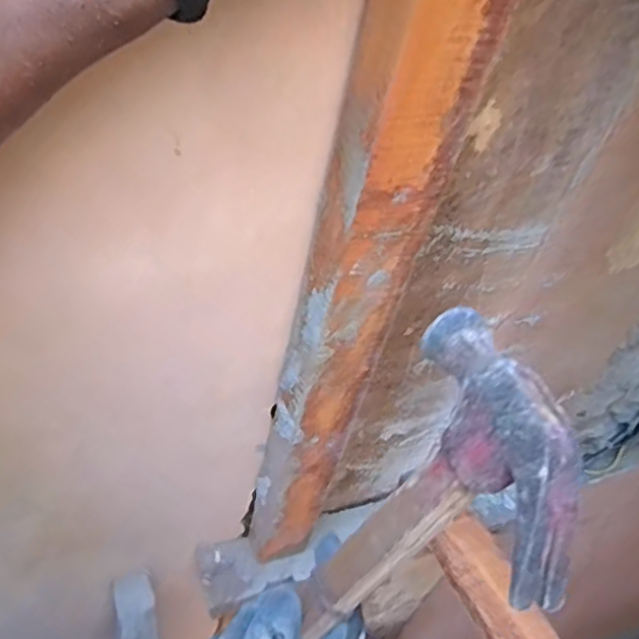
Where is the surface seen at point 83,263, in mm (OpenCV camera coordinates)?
(-128, -30, 341)

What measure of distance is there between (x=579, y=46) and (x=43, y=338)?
0.353 meters

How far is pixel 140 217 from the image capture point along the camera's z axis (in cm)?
34.1

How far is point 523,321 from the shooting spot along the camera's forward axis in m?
0.601

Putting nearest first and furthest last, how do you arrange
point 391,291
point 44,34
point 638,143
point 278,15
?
point 44,34, point 278,15, point 391,291, point 638,143

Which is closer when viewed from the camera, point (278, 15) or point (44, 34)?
point (44, 34)

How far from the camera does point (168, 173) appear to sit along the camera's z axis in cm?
33.4

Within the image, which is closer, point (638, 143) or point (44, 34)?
point (44, 34)

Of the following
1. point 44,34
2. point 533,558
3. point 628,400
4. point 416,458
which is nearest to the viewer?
point 44,34

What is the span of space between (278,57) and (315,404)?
0.234 m

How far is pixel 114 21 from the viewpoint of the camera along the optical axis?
0.210 metres

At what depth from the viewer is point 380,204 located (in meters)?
0.353

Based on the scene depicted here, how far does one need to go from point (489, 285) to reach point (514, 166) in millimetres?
110

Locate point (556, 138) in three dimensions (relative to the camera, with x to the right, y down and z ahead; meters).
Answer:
(0.151, -0.115, 0.465)

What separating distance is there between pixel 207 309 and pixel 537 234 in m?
0.270

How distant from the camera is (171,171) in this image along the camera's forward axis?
1.096ft

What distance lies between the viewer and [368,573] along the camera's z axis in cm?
30.7

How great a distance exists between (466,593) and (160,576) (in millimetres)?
309

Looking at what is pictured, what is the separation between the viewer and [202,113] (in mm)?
323

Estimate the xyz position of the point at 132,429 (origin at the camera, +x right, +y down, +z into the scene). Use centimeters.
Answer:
(-13.9, 8.2, 46.0)

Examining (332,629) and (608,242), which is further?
(608,242)

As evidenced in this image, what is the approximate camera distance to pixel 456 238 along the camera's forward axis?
48.8 cm

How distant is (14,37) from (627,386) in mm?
761
